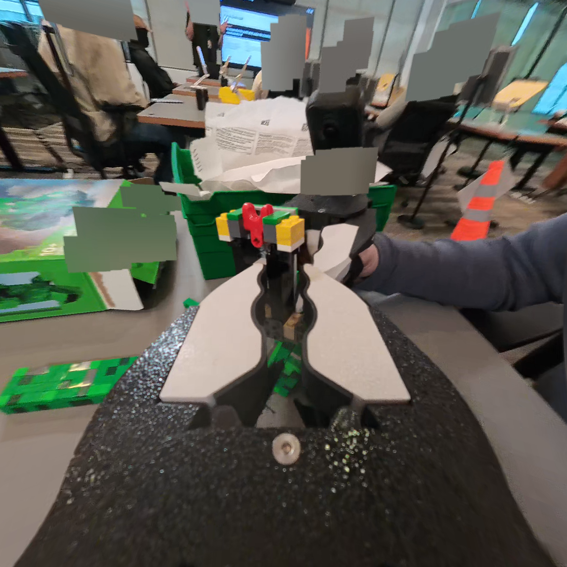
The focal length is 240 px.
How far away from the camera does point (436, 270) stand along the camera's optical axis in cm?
30.8

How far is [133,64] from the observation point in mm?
3178

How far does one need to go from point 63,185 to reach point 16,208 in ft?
0.274

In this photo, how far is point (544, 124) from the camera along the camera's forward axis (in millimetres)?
3157

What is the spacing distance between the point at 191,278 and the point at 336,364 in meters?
0.305

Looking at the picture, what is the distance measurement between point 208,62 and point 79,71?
2275 mm

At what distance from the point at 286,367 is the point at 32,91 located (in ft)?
18.529

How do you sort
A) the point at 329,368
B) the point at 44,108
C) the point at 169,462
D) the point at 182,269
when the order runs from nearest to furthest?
the point at 169,462 < the point at 329,368 < the point at 182,269 < the point at 44,108

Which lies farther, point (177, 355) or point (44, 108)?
point (44, 108)

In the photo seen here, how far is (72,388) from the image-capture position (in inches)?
7.80

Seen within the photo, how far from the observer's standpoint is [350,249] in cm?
17.7

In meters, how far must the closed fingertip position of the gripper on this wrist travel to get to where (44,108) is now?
5.541

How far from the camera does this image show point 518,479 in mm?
194

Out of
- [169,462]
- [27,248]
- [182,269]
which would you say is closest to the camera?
[169,462]

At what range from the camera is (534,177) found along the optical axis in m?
3.794

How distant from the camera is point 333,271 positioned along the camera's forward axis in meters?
0.165

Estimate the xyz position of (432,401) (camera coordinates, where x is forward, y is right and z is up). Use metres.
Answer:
(0.062, 0.039, -0.031)

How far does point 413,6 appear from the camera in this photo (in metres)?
4.840

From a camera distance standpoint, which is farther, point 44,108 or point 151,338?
point 44,108

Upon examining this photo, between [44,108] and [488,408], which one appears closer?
[488,408]

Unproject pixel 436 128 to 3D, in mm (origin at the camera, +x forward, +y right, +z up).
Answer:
(2029, 1303, 1326)

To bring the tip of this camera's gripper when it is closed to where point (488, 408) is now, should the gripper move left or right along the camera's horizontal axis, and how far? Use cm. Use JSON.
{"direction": "right", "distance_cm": 20.2}

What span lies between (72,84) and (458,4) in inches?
273.56

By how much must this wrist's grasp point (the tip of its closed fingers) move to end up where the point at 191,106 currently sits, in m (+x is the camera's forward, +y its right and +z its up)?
(1.587, -0.668, 1.281)

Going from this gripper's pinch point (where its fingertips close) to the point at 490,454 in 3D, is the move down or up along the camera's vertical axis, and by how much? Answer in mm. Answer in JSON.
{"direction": "down", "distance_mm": 47}

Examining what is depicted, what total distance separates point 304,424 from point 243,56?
19.792ft

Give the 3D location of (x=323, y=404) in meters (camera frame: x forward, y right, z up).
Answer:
(0.073, 0.012, -0.037)
